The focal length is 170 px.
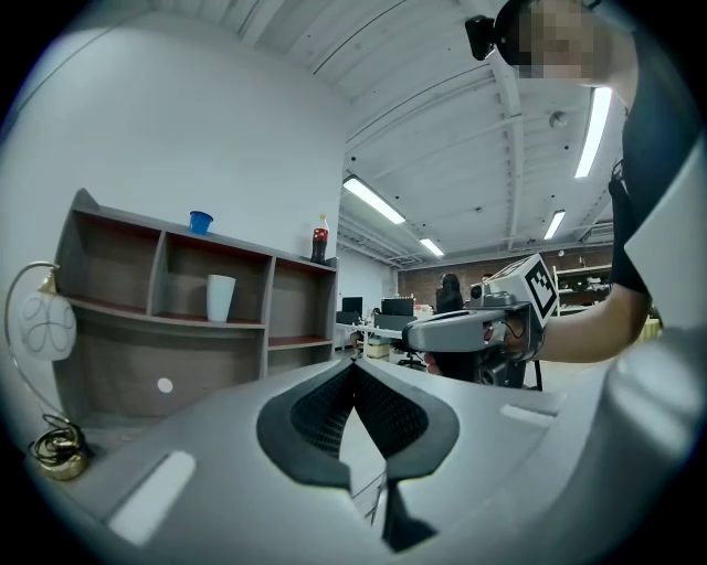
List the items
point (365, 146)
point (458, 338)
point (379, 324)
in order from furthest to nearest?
point (379, 324) → point (365, 146) → point (458, 338)

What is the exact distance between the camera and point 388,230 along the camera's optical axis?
12.273ft

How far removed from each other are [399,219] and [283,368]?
248.5 centimetres

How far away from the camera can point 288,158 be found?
665mm

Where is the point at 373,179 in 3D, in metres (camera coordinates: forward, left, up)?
(2.059, -0.274, 1.376)

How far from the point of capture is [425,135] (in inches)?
56.18

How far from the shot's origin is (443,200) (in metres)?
2.519

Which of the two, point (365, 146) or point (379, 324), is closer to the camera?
point (365, 146)

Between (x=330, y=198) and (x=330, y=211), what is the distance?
0.081 meters

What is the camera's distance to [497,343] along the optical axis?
0.146 meters

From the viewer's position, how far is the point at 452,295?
6.430ft

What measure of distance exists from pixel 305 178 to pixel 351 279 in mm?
3847

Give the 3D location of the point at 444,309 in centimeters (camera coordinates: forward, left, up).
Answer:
(200.6, -118.7, -38.5)

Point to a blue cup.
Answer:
(199, 221)

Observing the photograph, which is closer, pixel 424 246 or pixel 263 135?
pixel 263 135

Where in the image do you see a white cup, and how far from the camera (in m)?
(222, 297), 0.382 m

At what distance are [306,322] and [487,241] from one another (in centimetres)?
501.4

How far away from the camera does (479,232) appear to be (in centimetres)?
337.4

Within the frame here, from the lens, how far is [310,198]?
2.459 feet
